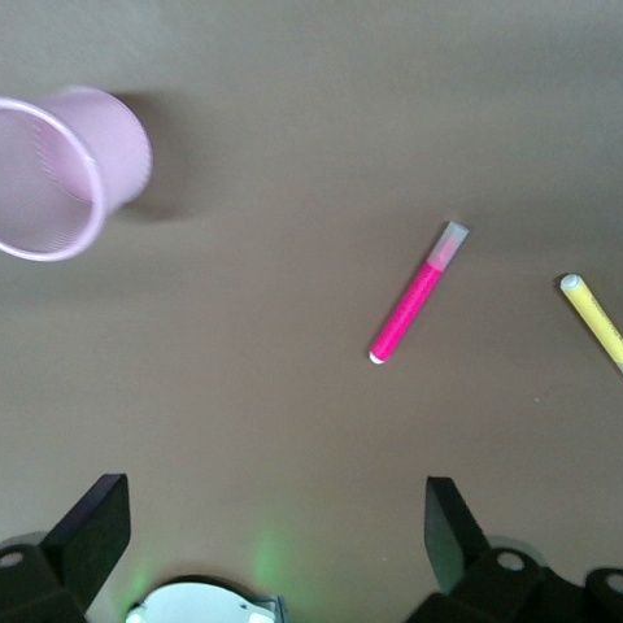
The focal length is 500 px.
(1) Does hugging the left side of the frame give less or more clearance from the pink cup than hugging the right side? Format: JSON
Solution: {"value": "less"}
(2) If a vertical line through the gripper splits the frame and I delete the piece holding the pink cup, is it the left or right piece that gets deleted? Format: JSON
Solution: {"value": "left"}
